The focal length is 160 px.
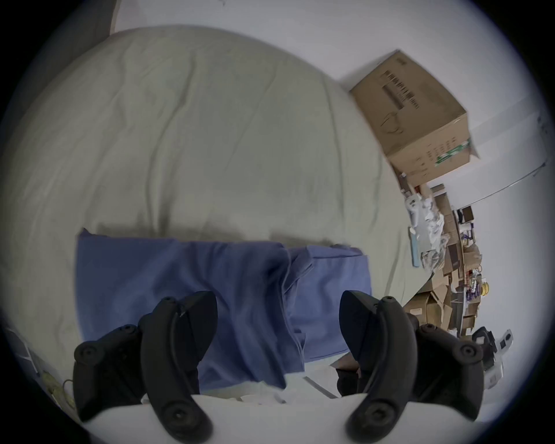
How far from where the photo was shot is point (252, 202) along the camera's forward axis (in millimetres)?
206

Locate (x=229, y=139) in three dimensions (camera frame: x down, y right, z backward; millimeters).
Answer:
(-119, -70, -211)

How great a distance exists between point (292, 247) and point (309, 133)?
0.25m

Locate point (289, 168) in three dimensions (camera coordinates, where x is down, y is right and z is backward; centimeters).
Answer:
(-8.8, 1.9, -25.6)

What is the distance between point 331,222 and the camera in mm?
274

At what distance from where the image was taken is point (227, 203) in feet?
0.62

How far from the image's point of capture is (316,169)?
291 millimetres

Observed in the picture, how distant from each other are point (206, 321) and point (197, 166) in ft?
0.56

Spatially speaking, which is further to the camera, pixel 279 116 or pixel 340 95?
pixel 340 95

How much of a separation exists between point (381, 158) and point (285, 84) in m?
0.50

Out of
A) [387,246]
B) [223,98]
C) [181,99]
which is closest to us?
[181,99]

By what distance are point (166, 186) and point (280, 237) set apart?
0.503 feet

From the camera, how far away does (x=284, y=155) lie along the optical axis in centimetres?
25.9

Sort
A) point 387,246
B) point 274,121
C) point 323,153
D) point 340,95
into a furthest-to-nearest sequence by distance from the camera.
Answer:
point 340,95
point 387,246
point 323,153
point 274,121

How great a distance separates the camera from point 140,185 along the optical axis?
13.8 cm

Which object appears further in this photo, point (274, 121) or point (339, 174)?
point (339, 174)

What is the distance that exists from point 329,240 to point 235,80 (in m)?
0.37

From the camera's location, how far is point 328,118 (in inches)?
15.85

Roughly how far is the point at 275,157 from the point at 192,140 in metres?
0.13

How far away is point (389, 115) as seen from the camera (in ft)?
1.90

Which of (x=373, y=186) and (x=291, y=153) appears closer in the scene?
(x=291, y=153)

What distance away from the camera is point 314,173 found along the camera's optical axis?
286 mm

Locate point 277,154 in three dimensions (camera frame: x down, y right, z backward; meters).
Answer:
(-0.110, -0.001, -0.250)
